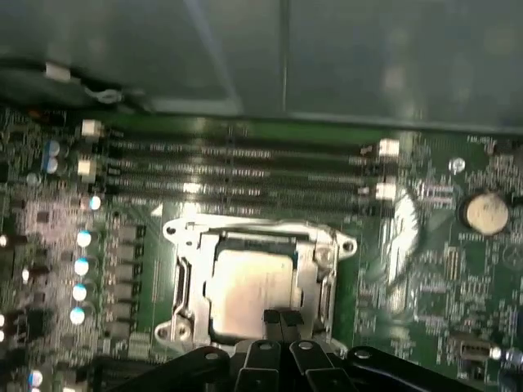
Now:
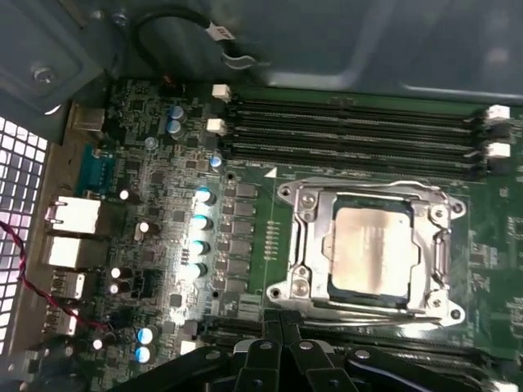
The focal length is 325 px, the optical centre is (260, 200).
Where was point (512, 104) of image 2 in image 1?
[415, 130]
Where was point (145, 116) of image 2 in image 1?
[27, 149]
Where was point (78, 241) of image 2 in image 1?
out of view
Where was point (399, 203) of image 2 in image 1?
[285, 244]
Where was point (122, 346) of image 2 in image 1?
[21, 384]
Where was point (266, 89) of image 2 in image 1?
[153, 116]
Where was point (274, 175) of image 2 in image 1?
[160, 213]
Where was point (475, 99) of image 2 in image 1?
[373, 124]
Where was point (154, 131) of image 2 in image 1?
[37, 166]
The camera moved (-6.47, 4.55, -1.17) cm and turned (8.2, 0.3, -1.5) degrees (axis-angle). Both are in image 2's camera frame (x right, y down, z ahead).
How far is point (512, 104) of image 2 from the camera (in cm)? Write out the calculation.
In image 1: (415, 130)
Lens distortion: small
With the camera's turn undone = (415, 130) rotated by (-8.2, -0.3, 1.5) degrees = (411, 182)
Disparity in x = 411 - 512 = -101 px
Pixels from centre = 411 - 260 = 151 px
Depth = (focal length * move right - pixels from centre * move ahead) / disparity = (325 * (-6.47) - 151 * (-1.17)) / (-101) = (-2102.75 - (-176.67)) / (-101) = -1926.08 / (-101) = 19.1 cm
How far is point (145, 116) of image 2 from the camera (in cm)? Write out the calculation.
In image 1: (27, 149)
Lens distortion: small
With the camera's turn undone = (27, 149) rotated by (-8.2, -0.3, 1.5) degrees = (28, 190)
Disparity in x = 28 - 145 = -117 px
Pixels from centre = 28 - 260 = -232 px
Depth = (focal length * move right - pixels from centre * move ahead) / disparity = (325 * (-6.47) - (-232) * (-1.17)) / (-117) = (-2102.75 - 271.44) / (-117) = -2374.19 / (-117) = 20.3 cm
